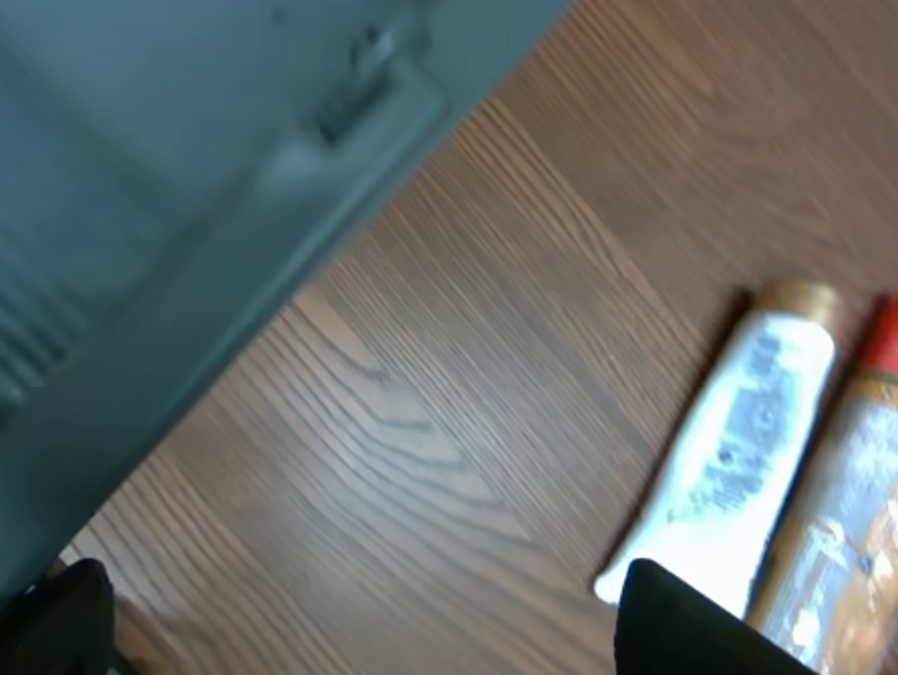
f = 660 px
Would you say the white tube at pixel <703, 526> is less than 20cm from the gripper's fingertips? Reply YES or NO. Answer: NO
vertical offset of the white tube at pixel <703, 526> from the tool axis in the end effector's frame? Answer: down by 16.4cm
